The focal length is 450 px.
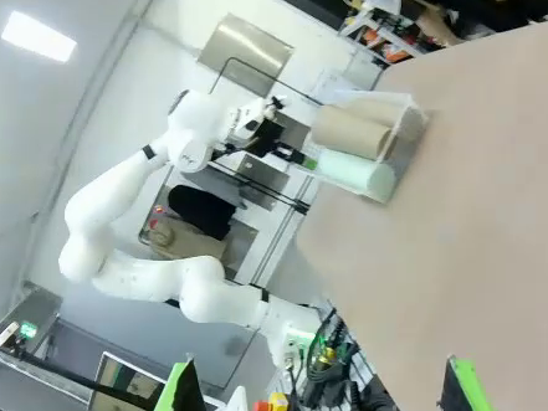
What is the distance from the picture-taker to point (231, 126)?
957 mm

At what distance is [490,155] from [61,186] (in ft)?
15.001

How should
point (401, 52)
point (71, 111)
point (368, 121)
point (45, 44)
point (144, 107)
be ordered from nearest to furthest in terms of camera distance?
point (368, 121) → point (45, 44) → point (401, 52) → point (71, 111) → point (144, 107)

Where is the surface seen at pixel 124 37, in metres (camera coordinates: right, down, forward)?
(-1.478, -1.648, 4.070)

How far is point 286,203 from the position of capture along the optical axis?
450.8 centimetres

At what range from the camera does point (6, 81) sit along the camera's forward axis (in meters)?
2.677

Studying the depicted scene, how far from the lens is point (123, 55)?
4.222 m

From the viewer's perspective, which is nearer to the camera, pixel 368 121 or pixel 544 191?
pixel 544 191

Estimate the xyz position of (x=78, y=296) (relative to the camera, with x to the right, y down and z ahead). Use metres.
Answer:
(-2.013, 0.890, 4.270)

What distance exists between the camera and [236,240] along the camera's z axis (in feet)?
14.819

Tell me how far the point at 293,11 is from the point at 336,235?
3.871m

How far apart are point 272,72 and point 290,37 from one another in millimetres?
405

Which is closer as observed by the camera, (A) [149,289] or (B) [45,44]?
(A) [149,289]

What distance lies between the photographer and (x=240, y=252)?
4.545 m

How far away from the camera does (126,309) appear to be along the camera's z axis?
4306mm

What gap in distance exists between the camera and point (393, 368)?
56.8cm

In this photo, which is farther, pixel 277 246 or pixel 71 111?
pixel 277 246

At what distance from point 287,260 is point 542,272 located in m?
4.022

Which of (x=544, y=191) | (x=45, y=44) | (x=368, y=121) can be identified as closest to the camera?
(x=544, y=191)

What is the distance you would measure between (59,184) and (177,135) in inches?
154.19

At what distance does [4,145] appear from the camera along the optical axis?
303.9 centimetres

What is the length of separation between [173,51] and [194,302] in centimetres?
375.6

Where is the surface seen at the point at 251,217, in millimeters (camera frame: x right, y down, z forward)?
(-225, 123, 4504)
